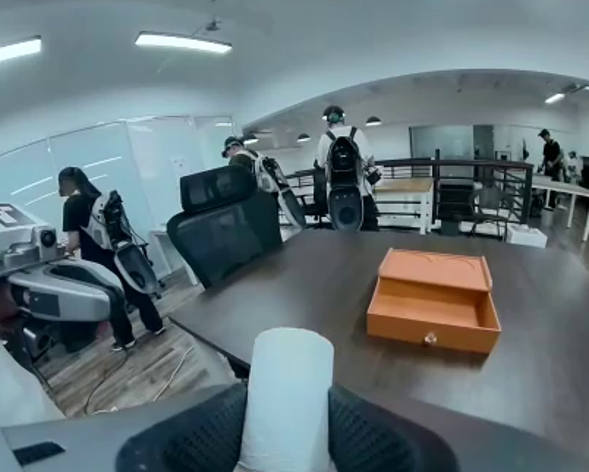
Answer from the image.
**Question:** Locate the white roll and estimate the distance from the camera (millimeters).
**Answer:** x=287, y=402, 88 mm

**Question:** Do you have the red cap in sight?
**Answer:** no

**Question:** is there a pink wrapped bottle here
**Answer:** no

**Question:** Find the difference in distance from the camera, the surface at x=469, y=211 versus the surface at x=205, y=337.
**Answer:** about 2158 mm

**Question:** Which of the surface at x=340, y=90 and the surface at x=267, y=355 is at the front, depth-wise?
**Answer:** the surface at x=267, y=355

